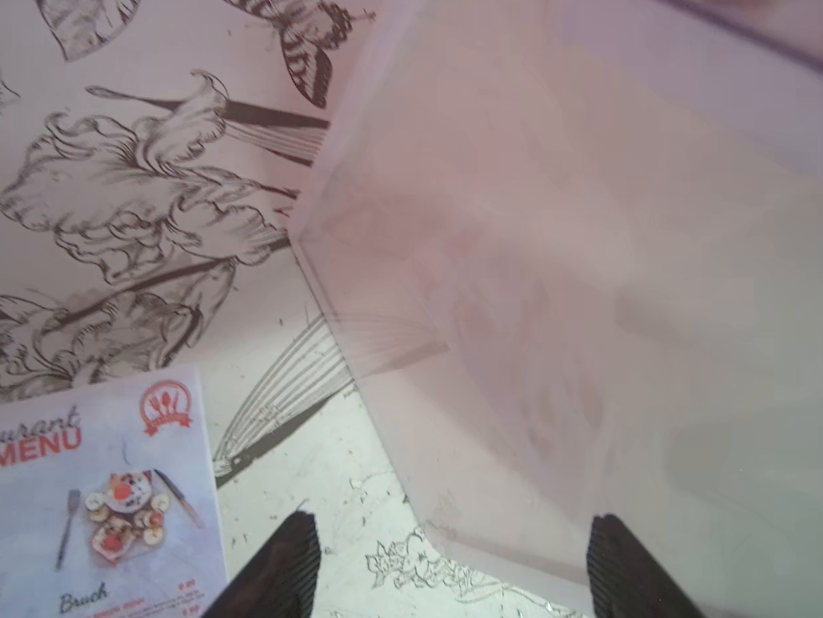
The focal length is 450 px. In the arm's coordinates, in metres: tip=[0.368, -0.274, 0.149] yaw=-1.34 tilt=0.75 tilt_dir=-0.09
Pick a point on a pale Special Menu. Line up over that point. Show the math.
Pale Special Menu: at (35, 566)
Spot straight below the gripper: (379, 459)
Gap right in the image: about -0.137 m
Gap up in the image: about -0.035 m
Image right, in the arm's axes = (cos(yaw), sin(yaw)) = (cos(-1.34), sin(-1.34)) = (0.229, -0.973)
Image up, in the arm's axes = (-sin(yaw), cos(yaw)) = (0.973, 0.229)
Move = gap right * image right + gap up * image up = -0.137 * (0.229, -0.973) + (-0.035) * (0.973, 0.229) = (-0.065, 0.125) m
Target = tip + move = (0.368, -0.274) + (-0.065, 0.125) = (0.303, -0.149) m
Distance to move = sqrt((-0.065)^2 + 0.125^2) = 0.141 m
Lined up before moving (within 0.02 m)? 0.141 >= 0.02, so no
